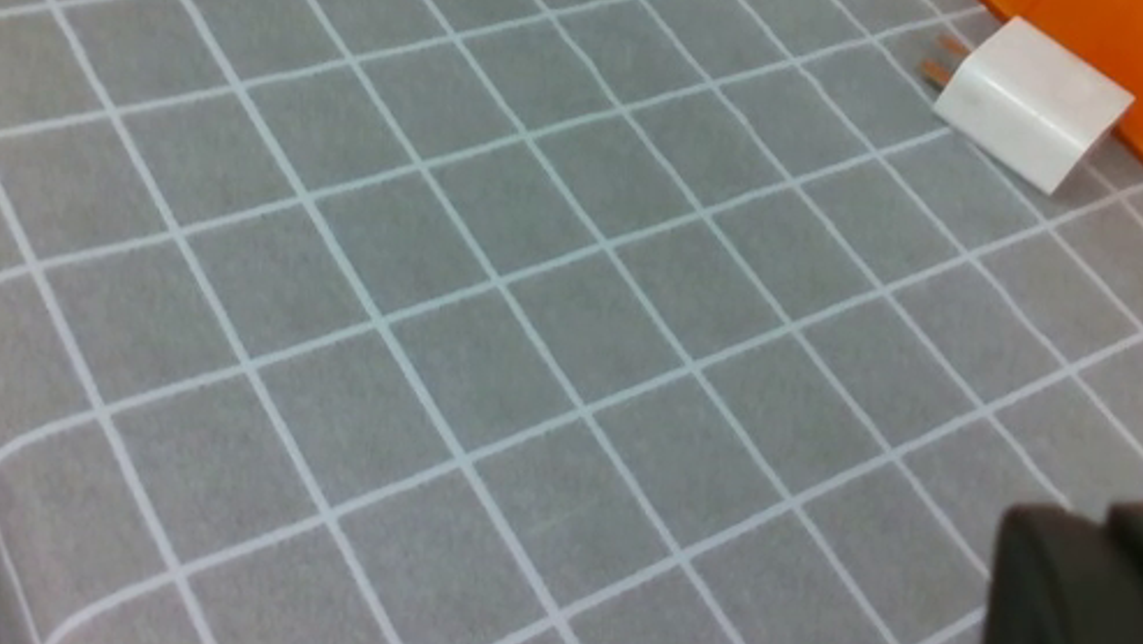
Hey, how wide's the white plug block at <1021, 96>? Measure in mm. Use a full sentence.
The white plug block at <1021, 96> measures 53 mm across.
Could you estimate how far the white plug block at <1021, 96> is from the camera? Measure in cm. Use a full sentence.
The white plug block at <1021, 96> sits 49.6 cm from the camera.
